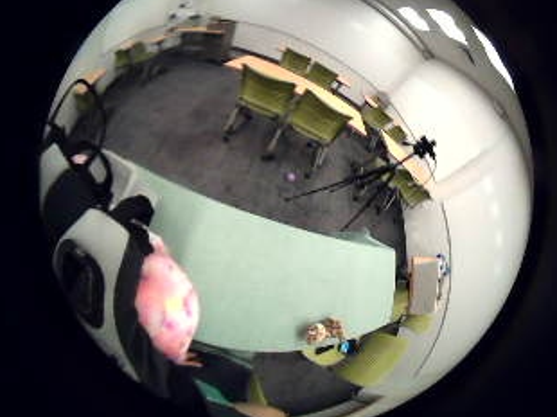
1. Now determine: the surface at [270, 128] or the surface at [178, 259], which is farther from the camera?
the surface at [270, 128]
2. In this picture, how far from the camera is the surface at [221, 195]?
1.2 m
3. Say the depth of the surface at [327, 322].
0.4 m
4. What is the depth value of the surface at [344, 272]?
0.5 m
